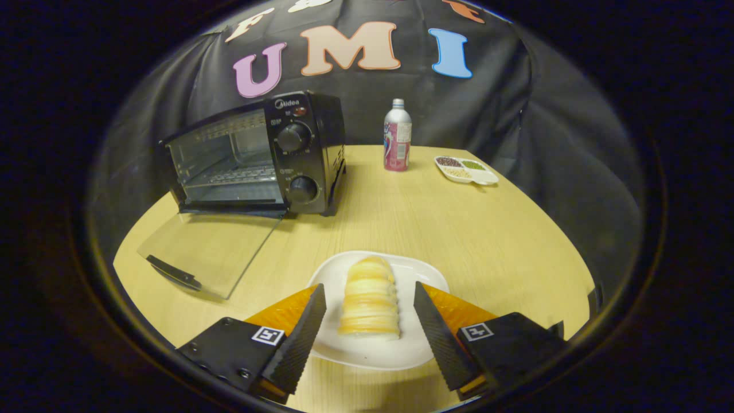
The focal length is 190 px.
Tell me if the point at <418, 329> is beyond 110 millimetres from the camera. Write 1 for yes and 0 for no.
1
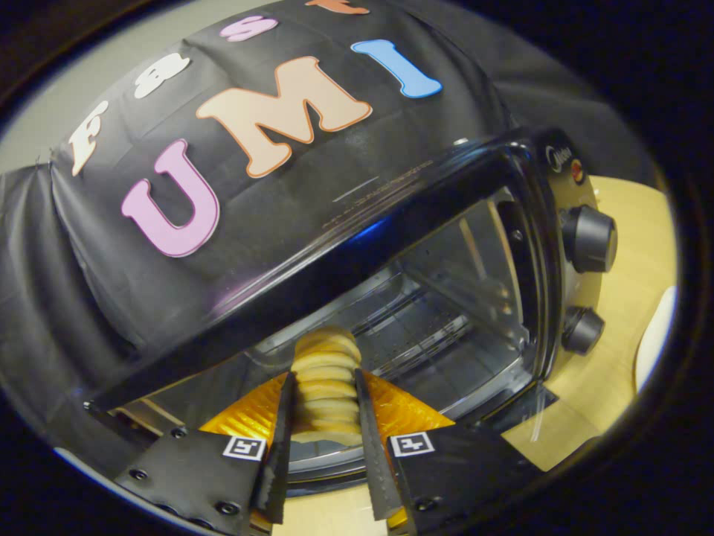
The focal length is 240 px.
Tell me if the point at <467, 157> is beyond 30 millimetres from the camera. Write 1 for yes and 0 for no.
1
